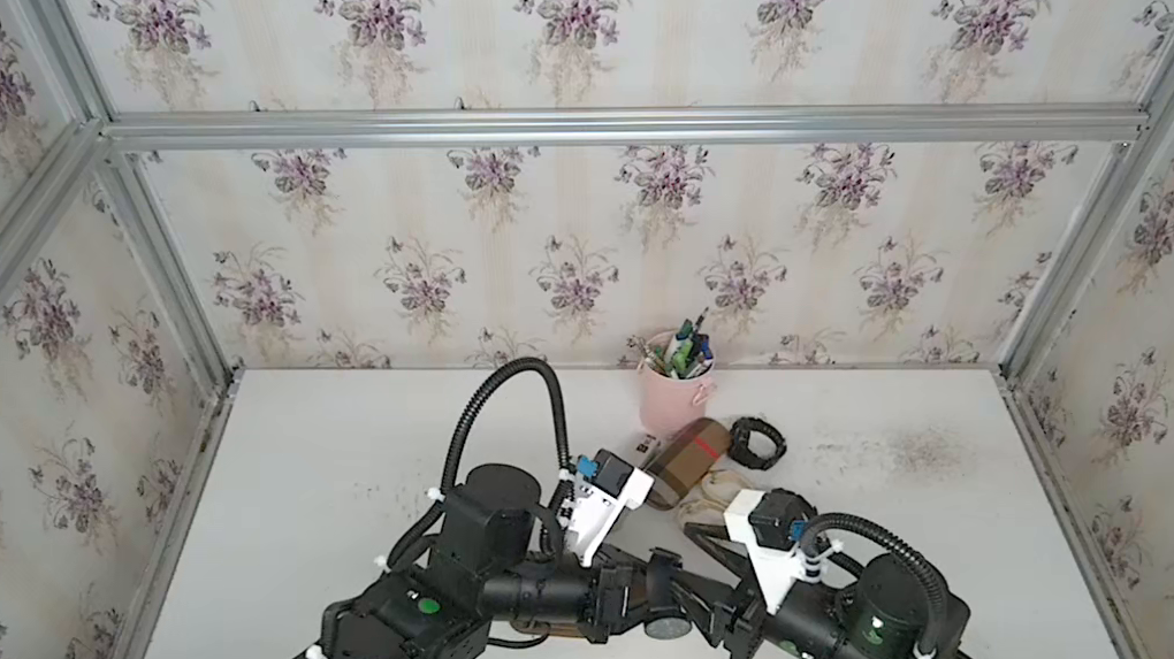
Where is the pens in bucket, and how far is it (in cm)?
(688, 353), 107.2 cm
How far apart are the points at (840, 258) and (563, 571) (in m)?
0.684
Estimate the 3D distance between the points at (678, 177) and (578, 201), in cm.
12.9
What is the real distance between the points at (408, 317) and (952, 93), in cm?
74.2
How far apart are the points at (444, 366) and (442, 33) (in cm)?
47.1
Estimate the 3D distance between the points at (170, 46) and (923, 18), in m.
0.808
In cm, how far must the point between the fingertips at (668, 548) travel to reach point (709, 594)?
7.4
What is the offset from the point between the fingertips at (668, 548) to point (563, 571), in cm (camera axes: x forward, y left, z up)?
-3.3, 8.5, -1.4
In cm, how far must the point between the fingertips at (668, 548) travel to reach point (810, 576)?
13.1
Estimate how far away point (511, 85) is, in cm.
95.2
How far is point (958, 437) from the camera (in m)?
1.145
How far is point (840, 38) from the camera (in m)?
0.920
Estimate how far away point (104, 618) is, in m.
0.978
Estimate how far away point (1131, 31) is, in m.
0.906
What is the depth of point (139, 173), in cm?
99.2
